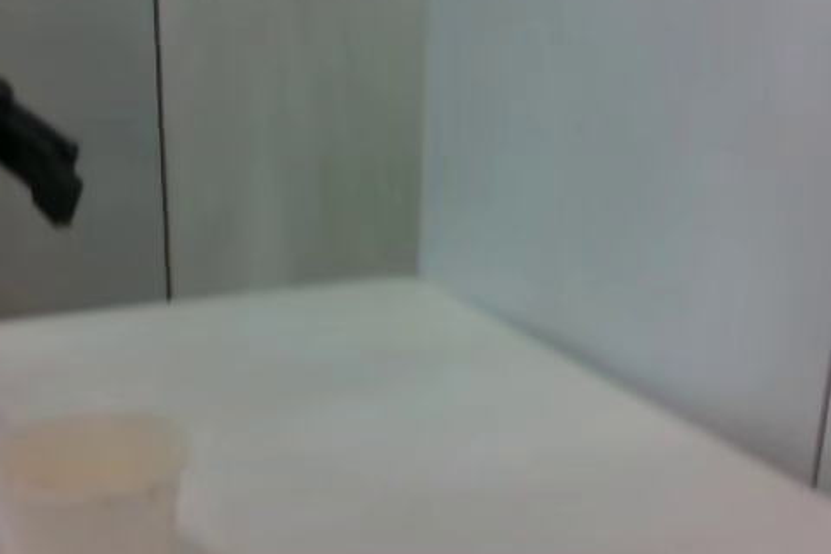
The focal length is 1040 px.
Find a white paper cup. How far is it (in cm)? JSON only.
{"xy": [87, 525], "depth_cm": 37.7}
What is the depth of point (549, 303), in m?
0.78
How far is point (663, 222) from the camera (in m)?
0.67
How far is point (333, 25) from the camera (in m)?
1.36
